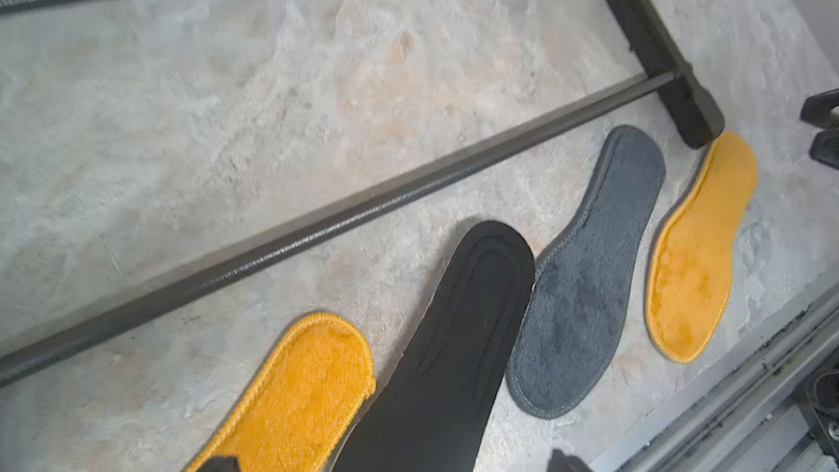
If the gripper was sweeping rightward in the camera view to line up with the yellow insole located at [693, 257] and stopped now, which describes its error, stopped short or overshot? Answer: Stopped short.
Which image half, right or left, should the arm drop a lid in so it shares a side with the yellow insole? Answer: Right.
